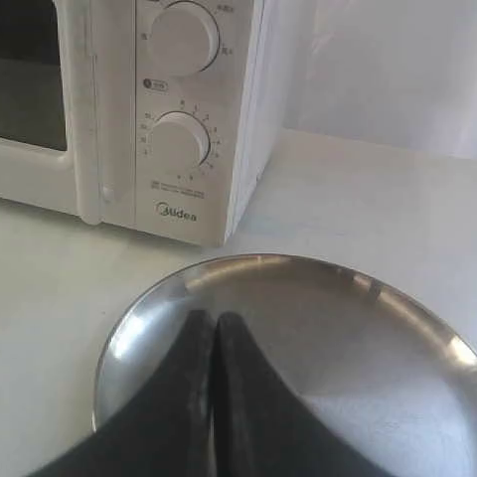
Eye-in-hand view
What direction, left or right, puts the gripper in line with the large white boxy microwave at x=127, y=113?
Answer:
left
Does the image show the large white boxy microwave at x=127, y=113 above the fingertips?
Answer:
yes
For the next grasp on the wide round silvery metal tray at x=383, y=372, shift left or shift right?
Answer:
right
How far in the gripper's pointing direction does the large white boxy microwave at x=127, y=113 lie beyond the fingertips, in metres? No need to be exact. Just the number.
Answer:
0.28
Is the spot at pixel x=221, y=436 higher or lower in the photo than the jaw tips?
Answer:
lower
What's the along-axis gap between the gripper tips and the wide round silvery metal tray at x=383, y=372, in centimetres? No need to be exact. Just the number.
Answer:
19
